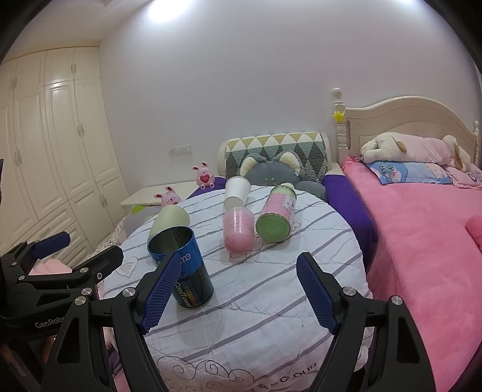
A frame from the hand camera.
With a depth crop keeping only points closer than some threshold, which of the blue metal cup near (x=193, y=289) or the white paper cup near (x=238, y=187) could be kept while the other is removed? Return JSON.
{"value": "the blue metal cup"}
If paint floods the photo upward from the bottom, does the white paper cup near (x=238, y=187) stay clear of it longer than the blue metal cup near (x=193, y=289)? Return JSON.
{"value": "yes"}
